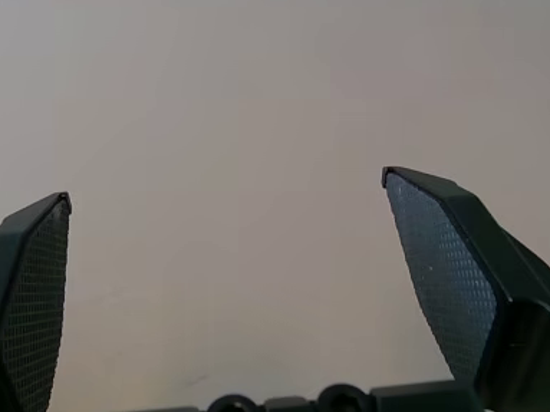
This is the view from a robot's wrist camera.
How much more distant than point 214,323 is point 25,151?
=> 4.8 cm.
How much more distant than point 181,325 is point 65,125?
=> 6.5 cm.
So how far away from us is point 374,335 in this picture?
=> 25.6 cm.
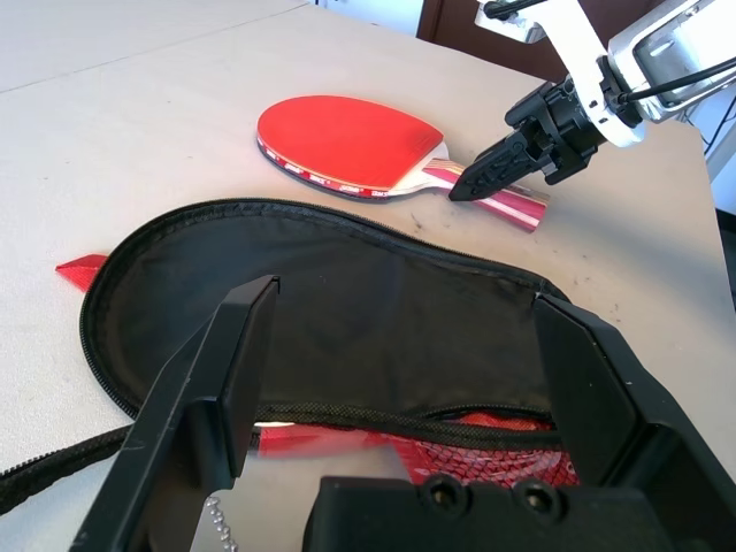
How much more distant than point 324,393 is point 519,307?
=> 6.2 cm.
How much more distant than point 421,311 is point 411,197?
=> 9.8 cm.
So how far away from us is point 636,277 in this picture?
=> 33.4 cm.
